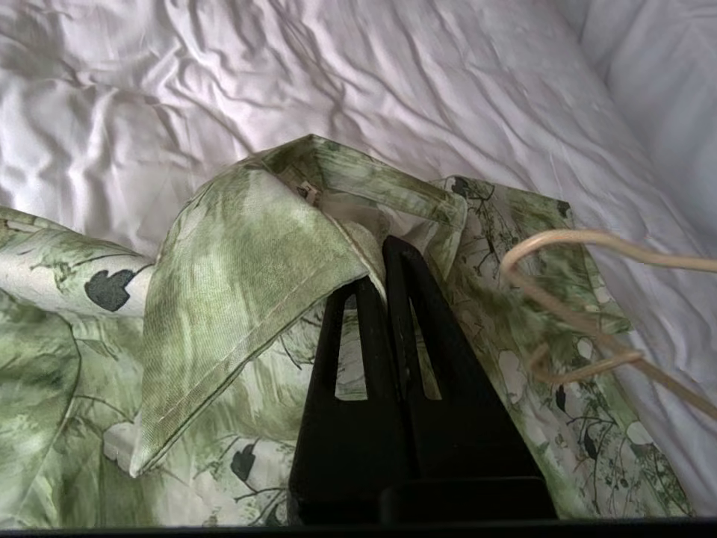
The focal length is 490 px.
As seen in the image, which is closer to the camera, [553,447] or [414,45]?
[553,447]

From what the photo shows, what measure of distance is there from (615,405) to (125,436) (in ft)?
1.358

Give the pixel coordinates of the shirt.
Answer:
[243, 255]

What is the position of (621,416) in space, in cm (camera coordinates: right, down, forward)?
(24.0, 13.5, 45.3)

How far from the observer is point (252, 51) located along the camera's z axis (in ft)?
1.558

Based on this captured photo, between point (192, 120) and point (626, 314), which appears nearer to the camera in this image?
point (192, 120)

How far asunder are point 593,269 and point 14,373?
1.624 ft

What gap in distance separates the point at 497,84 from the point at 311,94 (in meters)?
0.245

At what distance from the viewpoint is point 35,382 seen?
0.261m

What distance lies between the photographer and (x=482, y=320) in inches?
16.57

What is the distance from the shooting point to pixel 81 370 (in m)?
0.282

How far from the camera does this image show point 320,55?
508mm

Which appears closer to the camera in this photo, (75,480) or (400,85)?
(75,480)

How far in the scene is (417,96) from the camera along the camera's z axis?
0.534m

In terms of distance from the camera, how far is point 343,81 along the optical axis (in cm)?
50.4

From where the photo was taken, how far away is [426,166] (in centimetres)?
48.9

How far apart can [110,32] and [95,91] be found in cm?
7.4

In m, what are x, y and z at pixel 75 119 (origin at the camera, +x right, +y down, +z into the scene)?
(-0.222, -0.117, 0.370)
